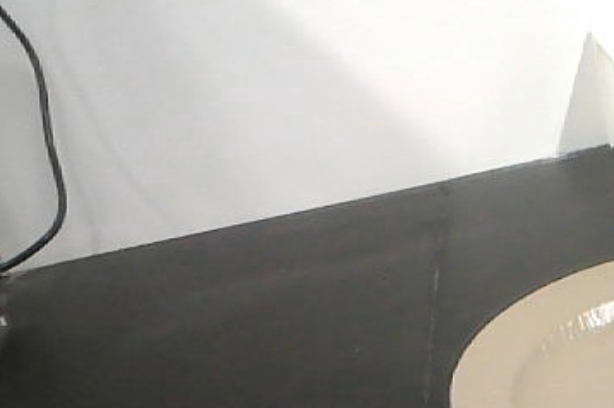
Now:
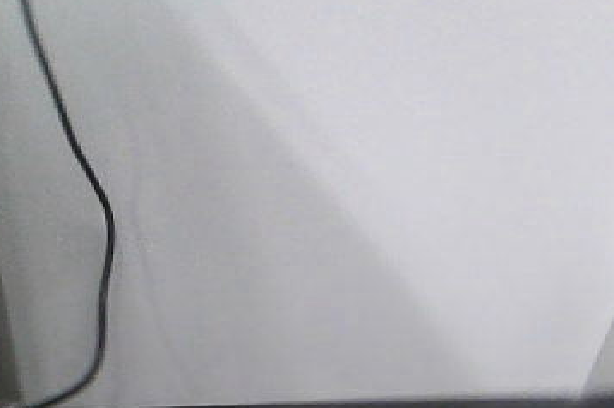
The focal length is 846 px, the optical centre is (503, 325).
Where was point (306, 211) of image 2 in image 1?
[231, 7]
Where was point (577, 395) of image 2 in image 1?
[552, 153]
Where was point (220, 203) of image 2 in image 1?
[139, 14]
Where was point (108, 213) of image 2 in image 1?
[29, 49]
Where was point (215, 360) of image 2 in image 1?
[181, 186]
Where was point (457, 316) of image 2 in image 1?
[414, 93]
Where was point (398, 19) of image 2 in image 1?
out of view
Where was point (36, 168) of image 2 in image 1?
out of view
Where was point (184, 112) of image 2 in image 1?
out of view
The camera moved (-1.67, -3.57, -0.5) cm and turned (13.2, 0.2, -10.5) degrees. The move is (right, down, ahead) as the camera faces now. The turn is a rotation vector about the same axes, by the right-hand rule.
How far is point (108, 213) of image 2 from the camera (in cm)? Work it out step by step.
Match in image 1: (29, 49)
Lens distortion: small
With the camera's turn undone = (29, 49) rotated by (-13.2, -0.2, 10.5) degrees = (90, 176)
Disparity in y = 176 - 213 = -37 px
Pixels from centre = 176 - 325 = -149 px
Depth = (focal length * move down - pixels from centre * move ahead) / disparity = (846 * (-3.57) - (-149) * (-0.5)) / (-37) = (-3020.22 - 74.5) / (-37) = -3094.72 / (-37) = 83.6 cm
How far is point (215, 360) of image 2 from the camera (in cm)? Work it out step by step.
Match in image 1: (181, 186)
Lens distortion: small
With the camera's turn undone = (181, 186) rotated by (-13.2, -0.2, 10.5) degrees = (196, 326)
Disparity in y = 326 - 360 = -34 px
Pixels from centre = 326 - 325 = 1 px
Depth = (focal length * move down - pixels from centre * move ahead) / disparity = (846 * (-3.57) - 1 * (-0.5)) / (-34) = (-3020.22 - (-0.5)) / (-34) = -3019.72 / (-34) = 88.8 cm
